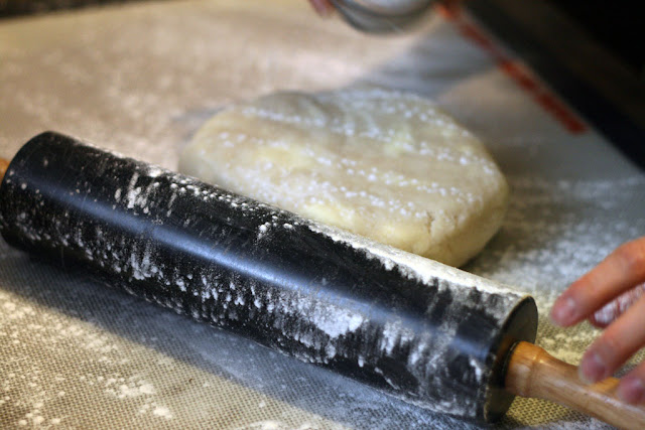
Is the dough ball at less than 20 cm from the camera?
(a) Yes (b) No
(b)
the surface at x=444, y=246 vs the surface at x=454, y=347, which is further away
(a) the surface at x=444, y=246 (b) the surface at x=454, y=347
(a)
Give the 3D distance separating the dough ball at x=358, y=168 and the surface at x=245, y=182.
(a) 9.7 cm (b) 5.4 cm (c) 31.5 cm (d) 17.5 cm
(b)
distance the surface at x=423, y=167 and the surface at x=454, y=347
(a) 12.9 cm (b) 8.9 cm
(a)
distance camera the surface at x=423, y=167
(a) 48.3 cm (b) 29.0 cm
(a)
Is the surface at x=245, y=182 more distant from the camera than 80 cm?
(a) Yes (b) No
(b)
